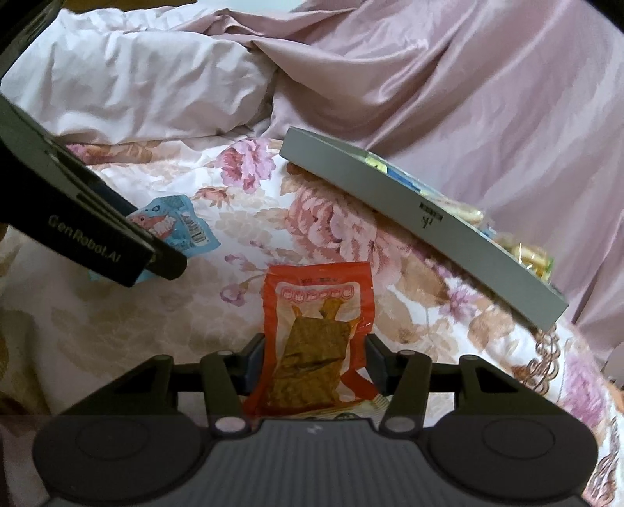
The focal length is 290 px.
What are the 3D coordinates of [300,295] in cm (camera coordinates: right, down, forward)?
(-0.9, 1.4, 16.6)

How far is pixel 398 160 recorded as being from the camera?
55.7cm

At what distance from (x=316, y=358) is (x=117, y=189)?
0.249 meters

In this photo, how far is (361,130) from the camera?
0.499m

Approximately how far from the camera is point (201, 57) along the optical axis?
29.4cm

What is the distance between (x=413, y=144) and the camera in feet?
1.785

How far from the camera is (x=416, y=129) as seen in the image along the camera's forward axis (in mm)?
527

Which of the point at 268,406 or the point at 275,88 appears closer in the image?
the point at 268,406

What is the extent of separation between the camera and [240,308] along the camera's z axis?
194 millimetres

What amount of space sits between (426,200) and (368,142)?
32.3 centimetres

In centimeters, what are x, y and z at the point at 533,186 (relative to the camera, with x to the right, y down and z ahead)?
(41.6, -16.1, 42.0)

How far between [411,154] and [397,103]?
0.127m

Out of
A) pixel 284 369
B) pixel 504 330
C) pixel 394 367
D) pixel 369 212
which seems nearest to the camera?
pixel 394 367

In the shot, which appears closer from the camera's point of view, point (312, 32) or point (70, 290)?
point (70, 290)

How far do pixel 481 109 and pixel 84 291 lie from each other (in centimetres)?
69.6

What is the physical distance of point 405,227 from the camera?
27.8cm

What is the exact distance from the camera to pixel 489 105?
460 millimetres

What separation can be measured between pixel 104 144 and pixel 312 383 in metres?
0.344

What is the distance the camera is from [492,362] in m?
0.235

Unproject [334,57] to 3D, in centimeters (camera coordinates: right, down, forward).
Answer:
(2.9, -33.6, 36.4)

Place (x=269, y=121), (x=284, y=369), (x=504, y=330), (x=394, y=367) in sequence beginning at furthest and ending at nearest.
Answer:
(x=269, y=121)
(x=504, y=330)
(x=284, y=369)
(x=394, y=367)

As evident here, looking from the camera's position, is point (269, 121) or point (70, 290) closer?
point (70, 290)

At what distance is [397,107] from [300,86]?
0.181 meters
